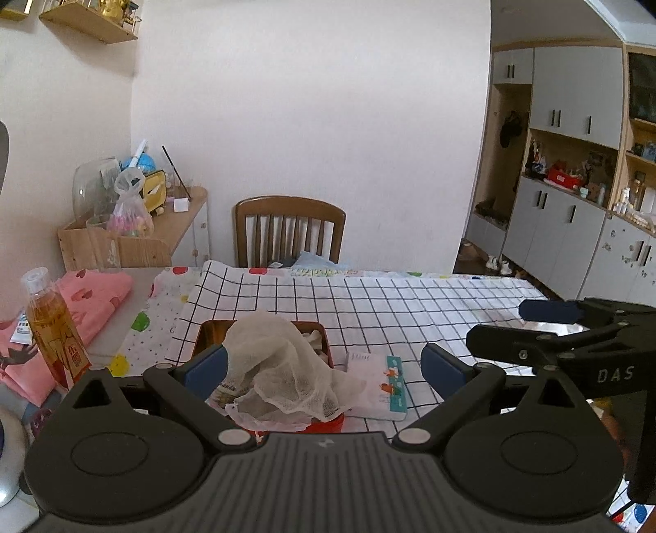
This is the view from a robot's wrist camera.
Input: Tell me the distance from the camera to the red tin box at (324, 424). (Unit: mm) Leave out the unit.
Output: 292
Input: Find the difference in distance from the camera, the wooden chair at (289, 231) versus the surface at (235, 310). (Unit: mm) Leave out the unit.
Output: 746
Input: Please identify which of the surface at (447, 171) and the surface at (369, 11) is nearest the camera.
Output: surface at (369, 11)
Input: From the camera, how far is the surface at (289, 309)? (Unit: mm) Leave out the unit.
Output: 576
Input: I'm trying to figure out if the surface at (314, 229) or the surface at (124, 192) is closer to the camera. Which?
Output: surface at (124, 192)
Input: What's the camera depth reading for the surface at (256, 67)? (Unit: mm) Leave out the unit.
Output: 1000
